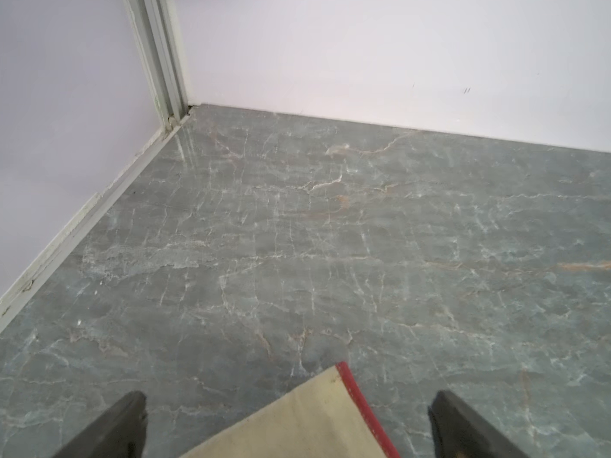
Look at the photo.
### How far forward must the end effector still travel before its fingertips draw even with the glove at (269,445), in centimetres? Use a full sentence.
The gripper's remaining advance to be level with the glove at (269,445) is 2.9 centimetres.

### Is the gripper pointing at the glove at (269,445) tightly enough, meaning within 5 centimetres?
no

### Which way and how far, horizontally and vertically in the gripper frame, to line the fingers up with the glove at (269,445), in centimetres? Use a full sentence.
The gripper should go 0.8 centimetres to the left and 7.0 centimetres down.

